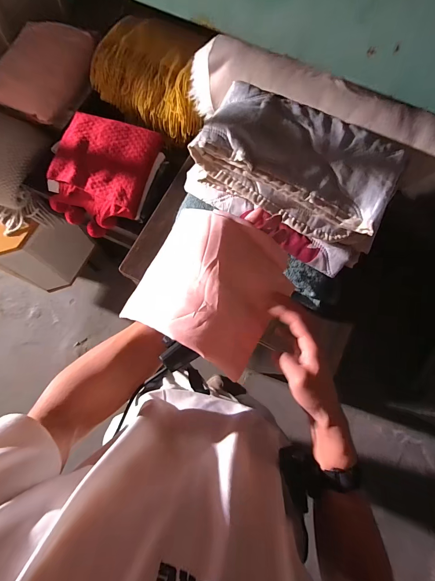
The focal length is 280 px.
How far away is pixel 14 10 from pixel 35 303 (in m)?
1.27

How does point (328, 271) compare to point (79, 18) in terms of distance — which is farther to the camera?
point (79, 18)

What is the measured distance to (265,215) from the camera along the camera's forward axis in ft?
1.68

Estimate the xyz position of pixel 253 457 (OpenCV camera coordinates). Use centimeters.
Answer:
(4.7, 22.1, 37.5)

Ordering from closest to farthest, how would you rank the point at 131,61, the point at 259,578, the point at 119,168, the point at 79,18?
the point at 259,578
the point at 119,168
the point at 131,61
the point at 79,18

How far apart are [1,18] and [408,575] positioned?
3.12 m

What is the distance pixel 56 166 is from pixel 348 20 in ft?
2.55

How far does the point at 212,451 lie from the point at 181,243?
0.29 metres

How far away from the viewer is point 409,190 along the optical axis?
0.67 m

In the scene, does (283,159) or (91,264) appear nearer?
(283,159)

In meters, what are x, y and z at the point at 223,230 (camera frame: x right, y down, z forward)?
(0.009, -0.090, 0.424)

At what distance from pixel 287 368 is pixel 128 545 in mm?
245

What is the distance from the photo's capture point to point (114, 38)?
80.9 cm

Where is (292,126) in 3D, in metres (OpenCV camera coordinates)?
(0.140, -0.305, 0.527)

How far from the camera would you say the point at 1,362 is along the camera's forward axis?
4.240ft

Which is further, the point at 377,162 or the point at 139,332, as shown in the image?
the point at 377,162

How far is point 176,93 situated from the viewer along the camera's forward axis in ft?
2.57

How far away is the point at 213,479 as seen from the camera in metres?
0.28

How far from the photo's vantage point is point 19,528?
17.2cm

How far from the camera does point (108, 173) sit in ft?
2.42

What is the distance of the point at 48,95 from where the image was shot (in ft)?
3.13

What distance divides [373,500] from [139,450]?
1.95 metres

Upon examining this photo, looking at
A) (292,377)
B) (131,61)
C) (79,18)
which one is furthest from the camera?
(79,18)
